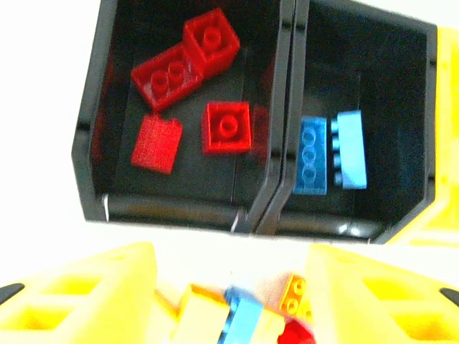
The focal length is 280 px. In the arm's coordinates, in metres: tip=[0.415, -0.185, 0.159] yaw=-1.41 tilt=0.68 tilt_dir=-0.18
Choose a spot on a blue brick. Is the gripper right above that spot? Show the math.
Blue brick: at (311, 168)
Spot straight below the gripper: (191, 228)
Error right in the picture ≈ 0.101 m
Error up in the picture ≈ 0.050 m
Picture right, in the arm's axes = (cos(yaw), sin(yaw)) = (cos(-1.41), sin(-1.41)) = (0.160, -0.987)
Picture up, in the arm's axes = (-sin(yaw), cos(yaw)) = (0.987, 0.160)
Move = error right × picture right + error up × picture up = 0.101 × (0.160, -0.987) + 0.050 × (0.987, 0.160) = (0.066, -0.092) m
Goal = tip + move = (0.415, -0.185) + (0.066, -0.092) = (0.481, -0.277) m
Length of the move = √(0.066² + (-0.092)²) = 0.113 m
Lined up (within 0.02 m)? 0.113 ≥ 0.02, so no
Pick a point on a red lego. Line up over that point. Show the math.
Red lego: at (158, 139)
Spot straight below the gripper: (191, 228)
Error right in the picture ≈ -0.025 m
Error up in the picture ≈ 0.068 m
Picture right, in the arm's axes = (cos(yaw), sin(yaw)) = (cos(-1.41), sin(-1.41)) = (0.160, -0.987)
Picture up, in the arm's axes = (-sin(yaw), cos(yaw)) = (0.987, 0.160)
Move = error right × picture right + error up × picture up = -0.025 × (0.160, -0.987) + 0.068 × (0.987, 0.160) = (0.063, 0.036) m
Goal = tip + move = (0.415, -0.185) + (0.063, 0.036) = (0.478, -0.149) m
Length of the move = √(0.063² + 0.036²) = 0.073 m
Already lined up (within 0.02 m)? 0.073 ≥ 0.02, so no
